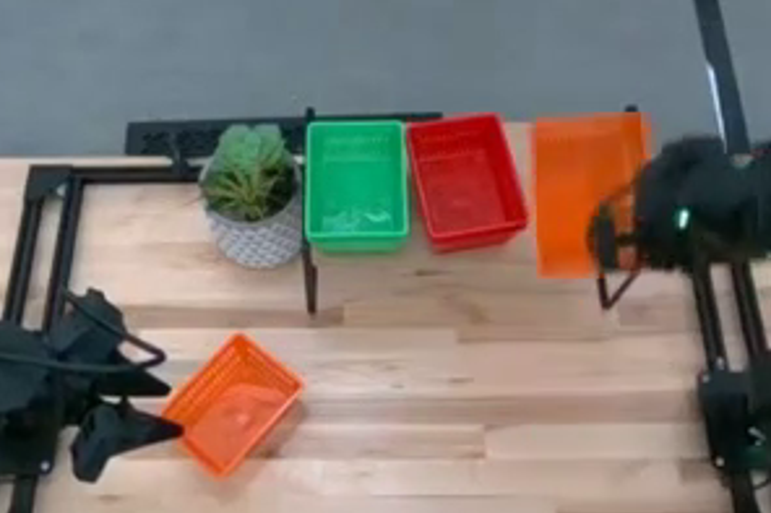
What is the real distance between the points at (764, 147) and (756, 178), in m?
0.029
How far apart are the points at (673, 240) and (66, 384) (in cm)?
52.9
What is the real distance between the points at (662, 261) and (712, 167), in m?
0.156
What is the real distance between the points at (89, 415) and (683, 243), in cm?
51.1
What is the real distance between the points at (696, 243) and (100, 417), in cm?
50.5
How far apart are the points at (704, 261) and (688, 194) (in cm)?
12.9
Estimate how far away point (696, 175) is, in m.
0.595
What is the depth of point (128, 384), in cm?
76.6
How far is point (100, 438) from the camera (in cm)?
63.2
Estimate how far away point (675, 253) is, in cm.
73.2
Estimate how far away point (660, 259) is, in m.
0.733
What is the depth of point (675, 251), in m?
0.728
